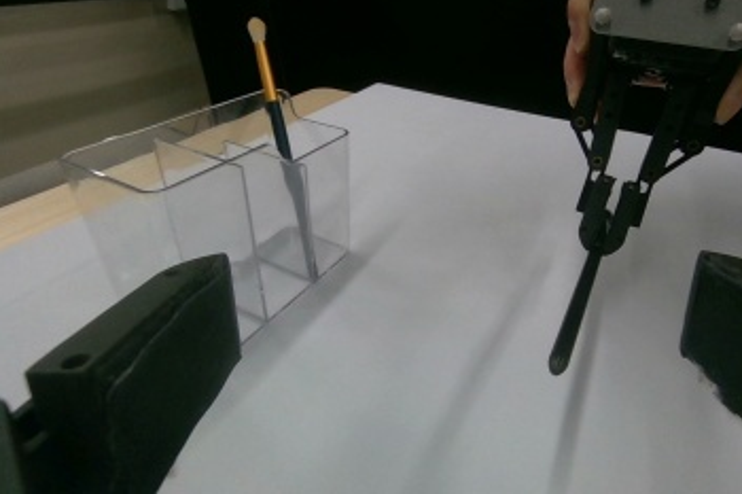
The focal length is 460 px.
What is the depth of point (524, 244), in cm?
33.3
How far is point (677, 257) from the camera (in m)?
0.330
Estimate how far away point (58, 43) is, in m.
1.264
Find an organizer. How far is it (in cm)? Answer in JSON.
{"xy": [187, 189], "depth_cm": 17.6}
